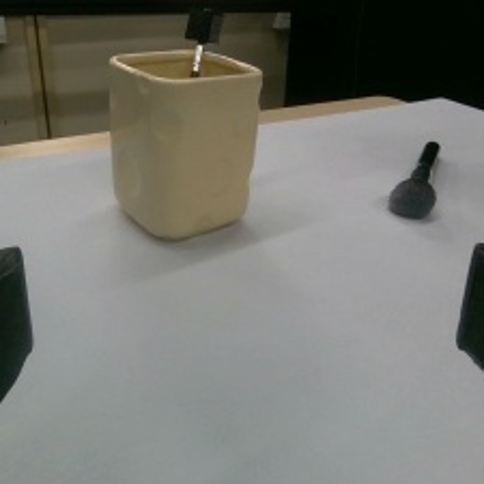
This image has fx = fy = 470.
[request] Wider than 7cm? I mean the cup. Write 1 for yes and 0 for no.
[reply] 1
